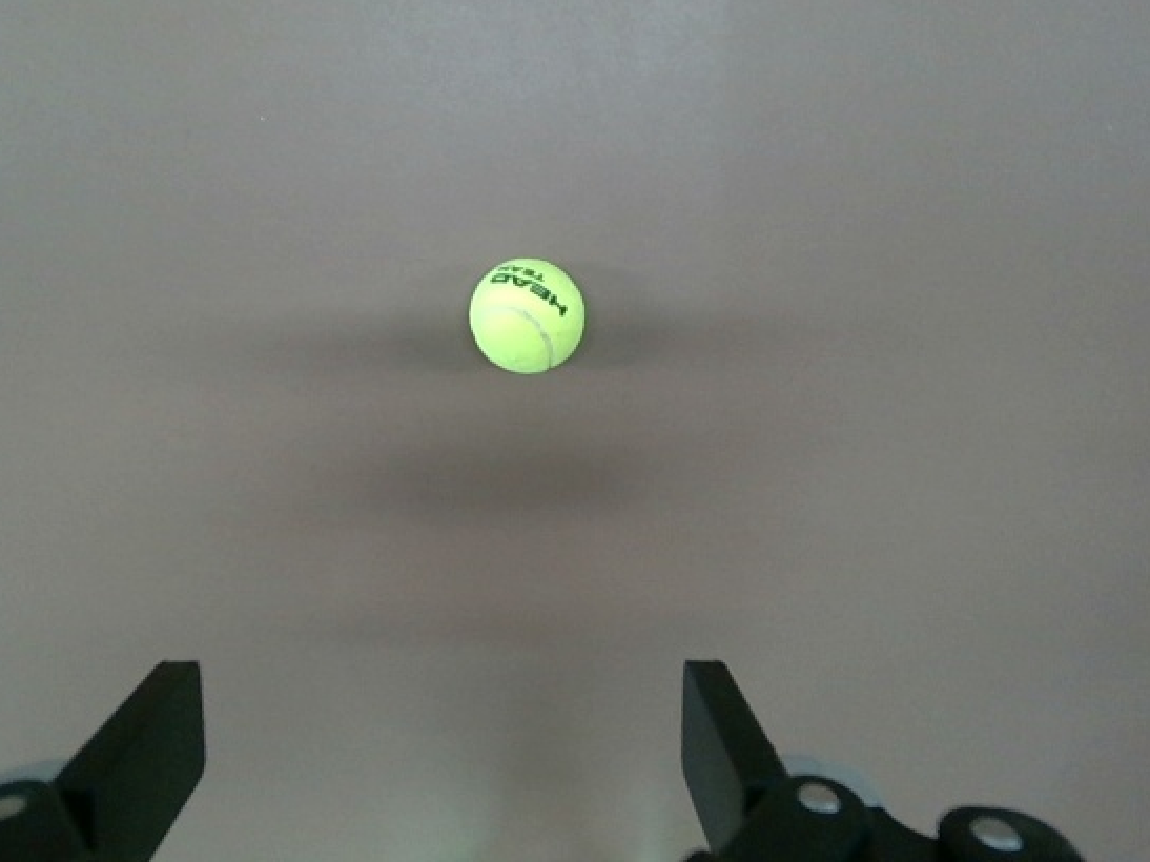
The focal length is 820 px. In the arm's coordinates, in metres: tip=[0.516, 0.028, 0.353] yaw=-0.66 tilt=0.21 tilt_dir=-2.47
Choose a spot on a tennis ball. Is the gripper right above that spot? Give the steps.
Tennis ball: at (524, 303)
Going straight down, the gripper lands at: (504, 324)
Gap right in the image ≈ 0.011 m
Gap up in the image ≈ 0.011 m
Image right, in the arm's axes = (cos(yaw), sin(yaw)) = (cos(-0.66), sin(-0.66)) = (0.790, -0.613)
Image up, in the arm's axes = (-sin(yaw), cos(yaw)) = (0.613, 0.790)
Move = gap right × image right + gap up × image up = 0.011 × (0.790, -0.613) + 0.011 × (0.613, 0.790) = (0.015, 0.002) m
Goal = tip + move = (0.516, 0.028) + (0.015, 0.002) = (0.531, 0.030) m
Length of the move = √(0.015² + 0.002²) = 0.015 m
Lined up (within 0.02 m)? 0.015 < 0.02, so yes
